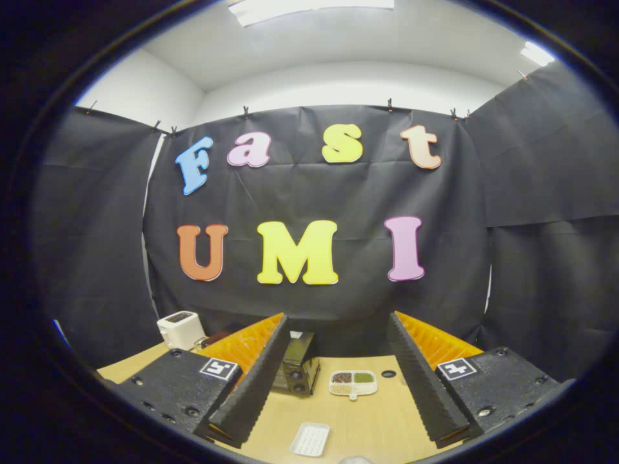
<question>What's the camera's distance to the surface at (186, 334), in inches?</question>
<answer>26.5 inches from the camera.</answer>
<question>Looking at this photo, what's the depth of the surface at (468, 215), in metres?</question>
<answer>Looks like 0.745 metres.</answer>
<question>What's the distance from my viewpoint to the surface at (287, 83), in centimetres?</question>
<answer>It's about 103.4 centimetres away.</answer>
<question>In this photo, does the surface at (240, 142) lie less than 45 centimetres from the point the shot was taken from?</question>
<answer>no</answer>
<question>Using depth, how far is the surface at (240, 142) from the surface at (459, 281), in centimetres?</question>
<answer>It's about 134.1 centimetres.</answer>
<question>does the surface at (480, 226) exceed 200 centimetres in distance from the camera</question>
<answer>no</answer>
